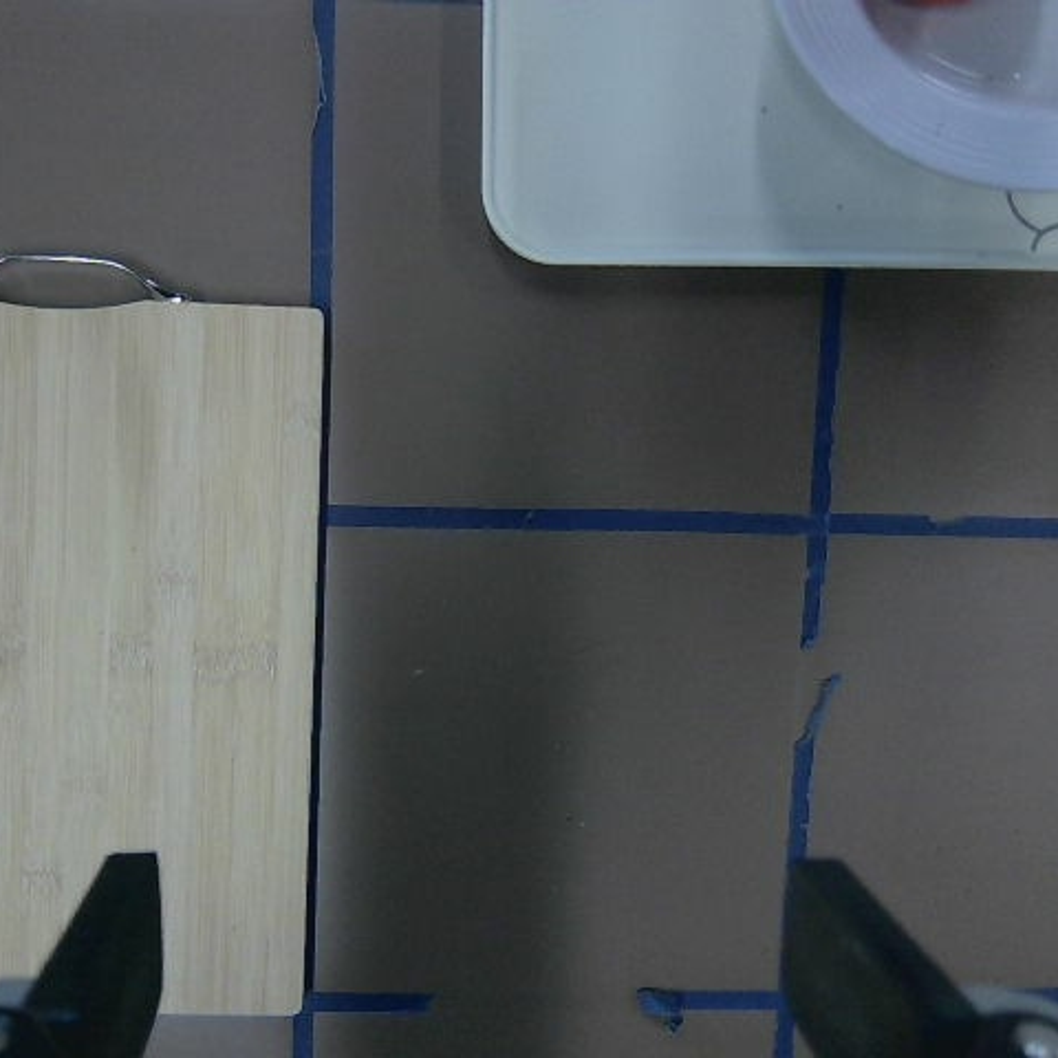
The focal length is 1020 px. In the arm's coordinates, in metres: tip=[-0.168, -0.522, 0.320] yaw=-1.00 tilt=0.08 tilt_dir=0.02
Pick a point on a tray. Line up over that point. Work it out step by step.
Tray: pixel (638, 131)
Where the gripper would land: (381, 623)
Error right in the image ≈ 0.122 m
Error up in the image ≈ 0.226 m
Image right, in the arm's axes = (cos(yaw), sin(yaw)) = (cos(-1.00), sin(-1.00)) = (0.540, -0.841)
Image up, in the arm's axes = (-sin(yaw), cos(yaw)) = (0.841, 0.540)
Move = error right × image right + error up × image up = 0.122 × (0.540, -0.841) + 0.226 × (0.841, 0.540) = (0.256, 0.019) m
Target = tip + move = (-0.168, -0.522) + (0.256, 0.019) = (0.088, -0.503) m
Length of the move = √(0.256² + 0.019²) = 0.257 m
Lined up before moving (within 0.02 m)? 0.257 ≥ 0.02, so no
